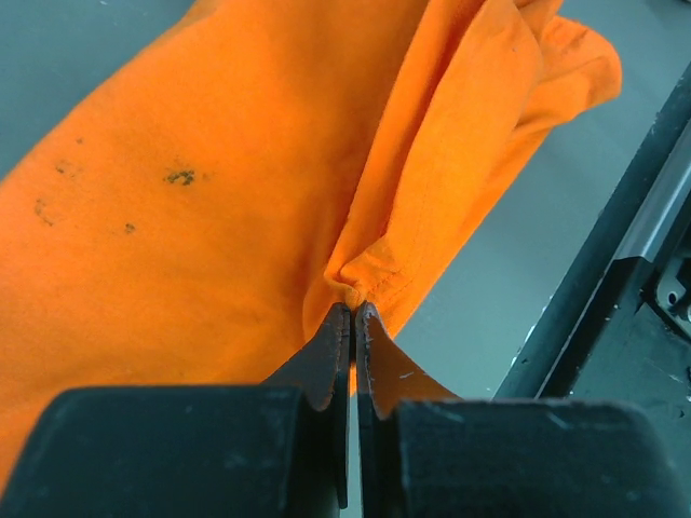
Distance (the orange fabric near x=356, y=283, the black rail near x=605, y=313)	18.6 centimetres
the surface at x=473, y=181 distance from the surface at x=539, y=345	13.4 centimetres
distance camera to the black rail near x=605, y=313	25.4 centimetres
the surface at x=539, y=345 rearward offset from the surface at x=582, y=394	21.9 centimetres
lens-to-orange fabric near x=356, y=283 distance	15.0 centimetres
